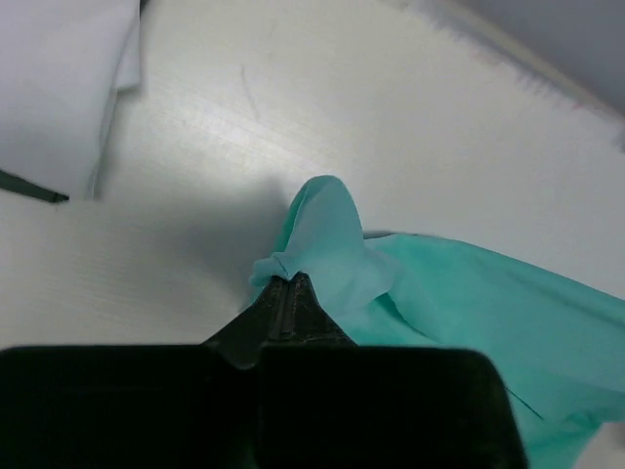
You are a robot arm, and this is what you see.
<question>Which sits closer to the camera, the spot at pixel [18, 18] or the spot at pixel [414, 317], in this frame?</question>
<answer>The spot at pixel [18, 18] is closer to the camera.</answer>
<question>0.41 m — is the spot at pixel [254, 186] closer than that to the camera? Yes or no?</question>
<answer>Yes.</answer>
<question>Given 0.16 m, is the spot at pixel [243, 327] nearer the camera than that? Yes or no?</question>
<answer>Yes.</answer>
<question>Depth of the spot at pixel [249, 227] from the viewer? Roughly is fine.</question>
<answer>About 0.31 m from the camera.</answer>
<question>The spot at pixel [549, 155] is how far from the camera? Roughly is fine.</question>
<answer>About 0.38 m.</answer>
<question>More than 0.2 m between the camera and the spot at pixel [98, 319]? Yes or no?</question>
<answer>Yes.</answer>
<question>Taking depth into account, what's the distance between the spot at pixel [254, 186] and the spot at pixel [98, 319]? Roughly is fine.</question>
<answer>approx 0.16 m</answer>
